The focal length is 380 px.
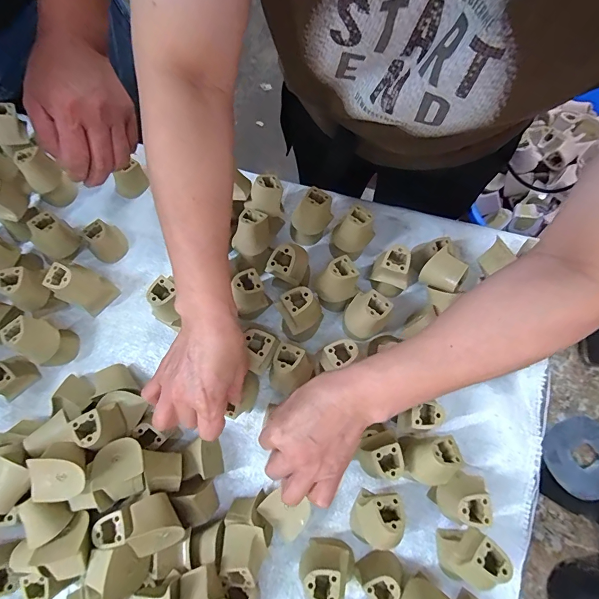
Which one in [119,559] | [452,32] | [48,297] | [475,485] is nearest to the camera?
[452,32]

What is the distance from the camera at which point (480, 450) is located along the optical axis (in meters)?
0.414

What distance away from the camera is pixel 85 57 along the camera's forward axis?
1.216 ft

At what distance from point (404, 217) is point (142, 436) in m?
0.405

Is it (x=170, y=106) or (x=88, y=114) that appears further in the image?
(x=88, y=114)

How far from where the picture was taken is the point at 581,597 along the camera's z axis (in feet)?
1.205

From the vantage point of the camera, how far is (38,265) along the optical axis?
1.589ft

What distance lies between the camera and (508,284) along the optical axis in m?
0.265

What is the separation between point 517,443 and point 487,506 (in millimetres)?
101

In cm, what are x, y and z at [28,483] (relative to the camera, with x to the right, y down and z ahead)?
(-24.1, 16.4, 33.8)

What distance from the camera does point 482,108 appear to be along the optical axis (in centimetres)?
25.3

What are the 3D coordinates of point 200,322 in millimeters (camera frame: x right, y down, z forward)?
(-83, 19, 319)

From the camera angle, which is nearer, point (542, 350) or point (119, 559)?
point (542, 350)

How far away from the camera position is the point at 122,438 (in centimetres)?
37.8

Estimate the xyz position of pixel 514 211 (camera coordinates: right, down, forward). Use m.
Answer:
(0.371, -0.151, 0.655)

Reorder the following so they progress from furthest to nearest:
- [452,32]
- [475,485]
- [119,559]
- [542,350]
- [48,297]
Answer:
[48,297], [475,485], [119,559], [542,350], [452,32]

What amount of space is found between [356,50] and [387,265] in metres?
0.210

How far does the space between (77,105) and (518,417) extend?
1.810ft

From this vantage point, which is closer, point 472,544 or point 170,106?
point 170,106

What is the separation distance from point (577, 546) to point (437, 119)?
44.4 cm

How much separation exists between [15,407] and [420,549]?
472mm

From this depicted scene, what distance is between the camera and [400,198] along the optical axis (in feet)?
2.186

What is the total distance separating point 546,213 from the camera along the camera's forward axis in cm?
63.3
